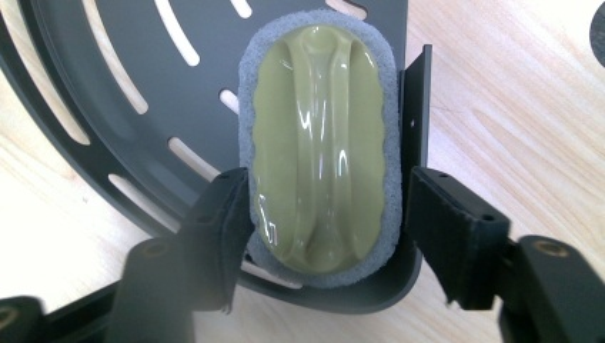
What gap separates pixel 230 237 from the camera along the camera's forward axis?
8.0 centimetres

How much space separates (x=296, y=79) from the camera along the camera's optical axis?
0.128 m

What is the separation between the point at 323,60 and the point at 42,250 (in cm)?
19.6

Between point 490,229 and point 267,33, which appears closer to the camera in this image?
point 490,229

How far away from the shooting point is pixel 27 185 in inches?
7.21

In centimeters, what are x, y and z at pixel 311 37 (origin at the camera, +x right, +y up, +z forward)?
(0.4, 5.6, 12.9)

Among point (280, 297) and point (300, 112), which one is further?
point (280, 297)

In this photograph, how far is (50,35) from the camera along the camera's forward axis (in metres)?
0.177

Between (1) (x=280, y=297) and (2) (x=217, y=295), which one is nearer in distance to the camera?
(2) (x=217, y=295)

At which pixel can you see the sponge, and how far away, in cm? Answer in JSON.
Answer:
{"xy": [385, 122], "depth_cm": 14.4}

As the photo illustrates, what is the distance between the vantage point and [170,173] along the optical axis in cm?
17.9

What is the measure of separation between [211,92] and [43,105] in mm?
80

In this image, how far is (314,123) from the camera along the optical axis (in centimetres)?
12.9

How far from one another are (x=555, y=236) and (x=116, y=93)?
0.265 meters

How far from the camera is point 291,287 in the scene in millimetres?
153

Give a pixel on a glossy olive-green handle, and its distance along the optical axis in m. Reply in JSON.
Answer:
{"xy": [321, 143], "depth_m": 0.129}

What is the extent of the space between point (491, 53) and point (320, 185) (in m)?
0.129

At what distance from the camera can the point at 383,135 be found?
14.0cm

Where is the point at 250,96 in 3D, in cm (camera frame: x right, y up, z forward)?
(-2.3, 3.3, 13.8)
